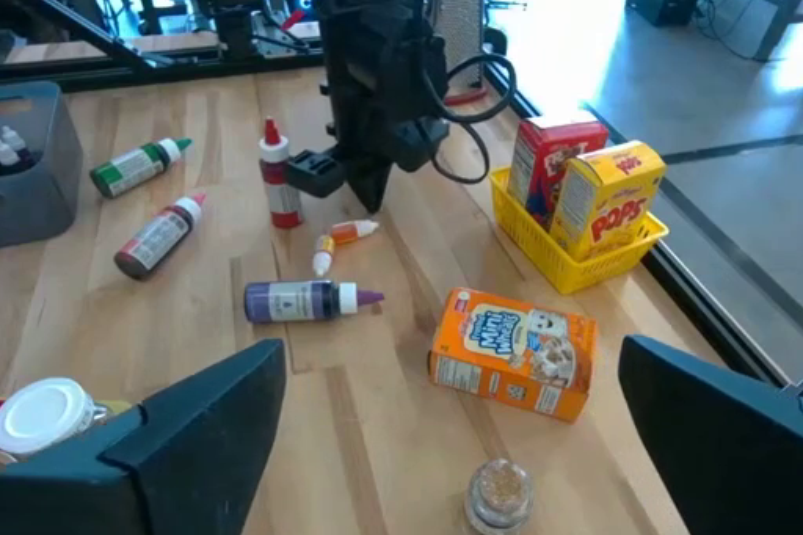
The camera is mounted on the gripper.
Input: Should the TCP slide left or right to align with the yellow basket @ (565, 261)?
[A] right
[B] left
Output: [A]
Input: The orange cereal box @ (512, 355) or the purple bottle @ (308, 300): which one is nearer the fingertips?
[A] the orange cereal box
[B] the purple bottle
Output: [A]
Input: Still short of the yellow basket @ (565, 261) after the jaws advance 20 centimeters straight ahead?
[A] Yes
[B] No
Output: [A]
